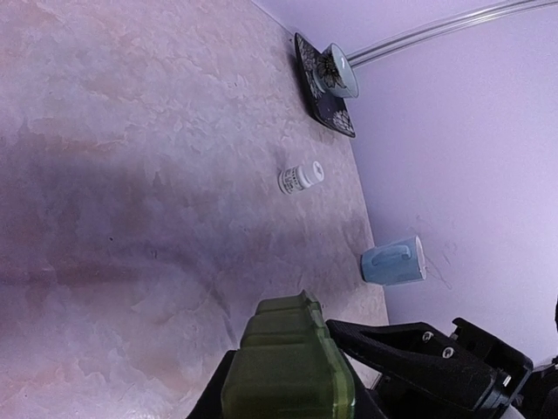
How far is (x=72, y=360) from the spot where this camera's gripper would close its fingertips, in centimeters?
13.4

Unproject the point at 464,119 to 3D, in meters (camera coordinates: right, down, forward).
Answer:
(0.436, -0.215, 0.618)

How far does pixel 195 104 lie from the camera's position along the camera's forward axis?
28.2cm

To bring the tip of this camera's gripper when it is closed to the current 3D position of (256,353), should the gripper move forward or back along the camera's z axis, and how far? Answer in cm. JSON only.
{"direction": "back", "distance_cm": 2.2}

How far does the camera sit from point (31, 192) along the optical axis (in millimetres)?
140

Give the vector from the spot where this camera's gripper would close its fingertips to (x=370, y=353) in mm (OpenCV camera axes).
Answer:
(41, 15, 34)

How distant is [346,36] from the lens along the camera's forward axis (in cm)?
65.4

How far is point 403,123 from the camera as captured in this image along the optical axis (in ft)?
2.296

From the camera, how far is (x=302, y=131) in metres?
0.479

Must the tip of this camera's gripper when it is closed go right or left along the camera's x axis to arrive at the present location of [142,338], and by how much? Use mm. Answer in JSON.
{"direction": "left", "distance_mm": 94}

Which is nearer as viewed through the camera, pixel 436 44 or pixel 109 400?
pixel 109 400

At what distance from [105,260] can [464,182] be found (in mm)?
706

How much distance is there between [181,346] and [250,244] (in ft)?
0.417

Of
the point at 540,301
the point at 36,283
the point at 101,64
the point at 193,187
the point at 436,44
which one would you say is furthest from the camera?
the point at 436,44

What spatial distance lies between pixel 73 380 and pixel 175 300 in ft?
0.319

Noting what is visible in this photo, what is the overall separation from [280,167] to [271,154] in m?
0.021

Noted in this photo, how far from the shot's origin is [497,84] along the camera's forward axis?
1.861ft

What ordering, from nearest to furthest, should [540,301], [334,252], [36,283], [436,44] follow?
[36,283]
[334,252]
[540,301]
[436,44]

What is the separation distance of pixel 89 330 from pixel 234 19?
42.3 cm

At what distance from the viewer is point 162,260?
213 millimetres

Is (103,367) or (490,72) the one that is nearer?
(103,367)

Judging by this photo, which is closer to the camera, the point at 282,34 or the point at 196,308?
the point at 196,308

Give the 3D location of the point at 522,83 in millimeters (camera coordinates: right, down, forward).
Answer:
(578, -302, 530)

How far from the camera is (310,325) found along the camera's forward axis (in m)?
0.082

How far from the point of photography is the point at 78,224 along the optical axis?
164mm

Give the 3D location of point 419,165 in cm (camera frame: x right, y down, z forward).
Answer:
(33.3, -10.6, 68.0)

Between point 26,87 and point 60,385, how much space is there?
0.604 ft
